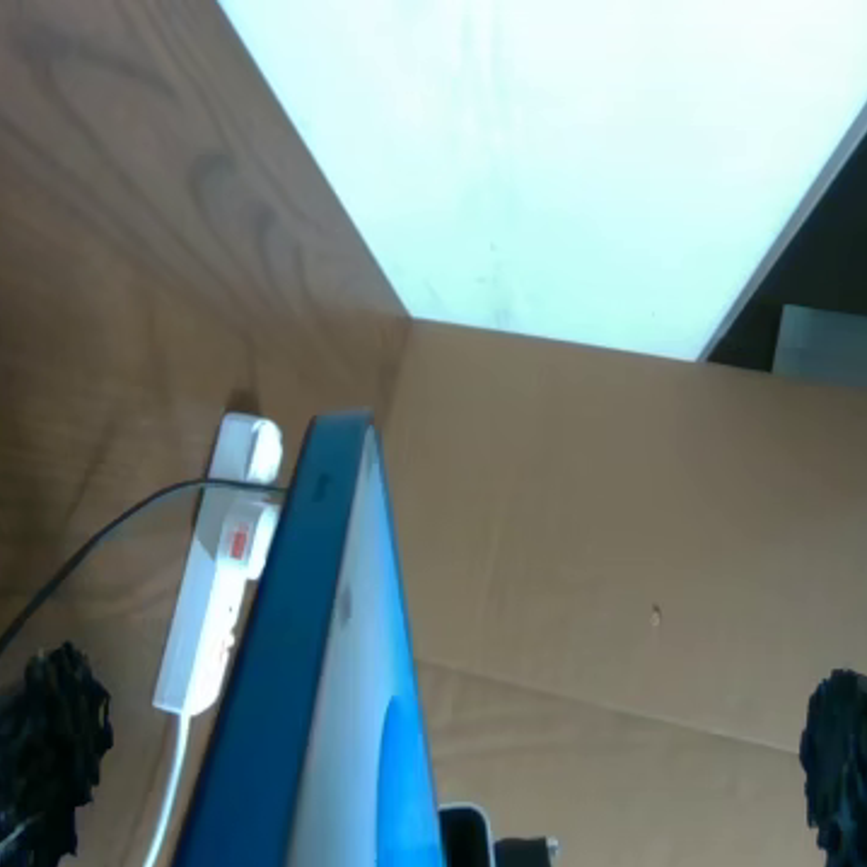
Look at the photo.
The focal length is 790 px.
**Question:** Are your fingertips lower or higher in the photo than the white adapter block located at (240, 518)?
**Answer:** In the photo, the fingertips appear lower than the white adapter block located at (240, 518).

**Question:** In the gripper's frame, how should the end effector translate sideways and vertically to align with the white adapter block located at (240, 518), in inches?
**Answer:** It's 5.7 inches left and 8.0 inches down.

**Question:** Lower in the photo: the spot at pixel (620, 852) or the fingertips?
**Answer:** The spot at pixel (620, 852) is lower in the photo.

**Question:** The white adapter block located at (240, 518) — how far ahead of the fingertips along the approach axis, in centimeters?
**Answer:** Roughly 36.9 centimeters.

